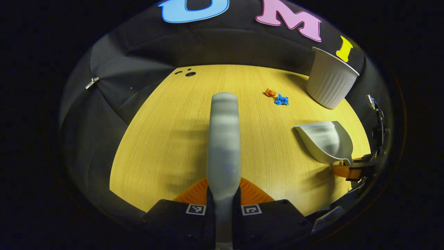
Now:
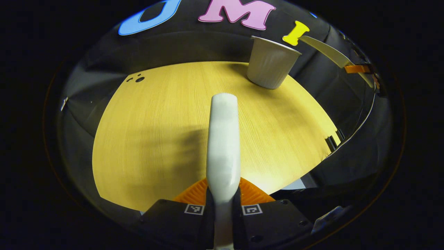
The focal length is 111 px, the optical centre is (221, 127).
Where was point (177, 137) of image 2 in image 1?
hidden
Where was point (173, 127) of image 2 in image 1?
hidden
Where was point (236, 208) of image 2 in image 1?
on the gripper
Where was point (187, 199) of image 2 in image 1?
on the gripper
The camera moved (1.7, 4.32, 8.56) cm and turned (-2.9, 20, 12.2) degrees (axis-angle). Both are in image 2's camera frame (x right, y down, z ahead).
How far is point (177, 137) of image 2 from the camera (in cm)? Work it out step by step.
Match in image 1: hidden, so can't triangulate
Estimated depth: about 26.4 cm
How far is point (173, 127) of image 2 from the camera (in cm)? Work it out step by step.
Match in image 1: hidden, so can't triangulate
Estimated depth: about 27.9 cm
